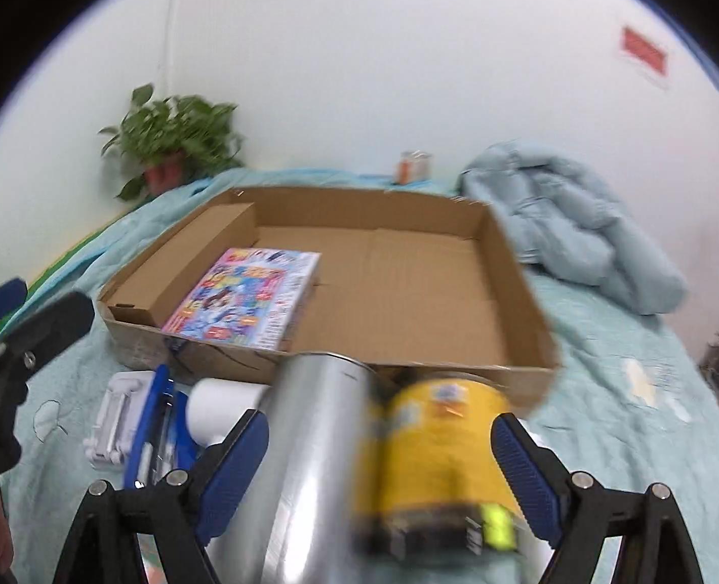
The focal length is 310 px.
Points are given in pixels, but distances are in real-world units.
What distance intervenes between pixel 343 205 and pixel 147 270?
0.32 meters

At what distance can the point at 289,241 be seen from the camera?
0.48 m

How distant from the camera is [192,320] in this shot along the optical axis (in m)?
0.28

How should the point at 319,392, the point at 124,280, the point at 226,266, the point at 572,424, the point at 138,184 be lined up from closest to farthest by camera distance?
1. the point at 319,392
2. the point at 572,424
3. the point at 124,280
4. the point at 226,266
5. the point at 138,184

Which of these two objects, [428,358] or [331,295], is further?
[331,295]

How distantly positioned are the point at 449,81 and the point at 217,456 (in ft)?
3.21

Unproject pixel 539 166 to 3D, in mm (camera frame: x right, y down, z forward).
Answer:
(317, -237, 459)

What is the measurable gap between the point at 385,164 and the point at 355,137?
125 mm

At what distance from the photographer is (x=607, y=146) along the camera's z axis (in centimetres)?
70.3

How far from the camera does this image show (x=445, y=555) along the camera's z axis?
10.0 cm

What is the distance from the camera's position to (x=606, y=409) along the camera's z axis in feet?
0.76

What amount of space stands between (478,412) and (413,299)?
211 mm

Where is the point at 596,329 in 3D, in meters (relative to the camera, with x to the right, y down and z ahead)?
(0.341, 0.044, 0.349)

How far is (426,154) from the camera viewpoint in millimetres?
813

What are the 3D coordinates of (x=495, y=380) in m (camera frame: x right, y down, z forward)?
(0.098, 0.063, 0.201)

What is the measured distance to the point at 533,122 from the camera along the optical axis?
73.8 cm

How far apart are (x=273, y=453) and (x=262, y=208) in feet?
1.55

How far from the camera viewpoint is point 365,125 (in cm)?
84.0

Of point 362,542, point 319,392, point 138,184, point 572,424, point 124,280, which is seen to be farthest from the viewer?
point 138,184

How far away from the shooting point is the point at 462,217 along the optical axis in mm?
480

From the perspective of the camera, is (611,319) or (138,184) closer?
(611,319)

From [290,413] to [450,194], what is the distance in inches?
28.87

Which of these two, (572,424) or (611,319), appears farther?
(611,319)
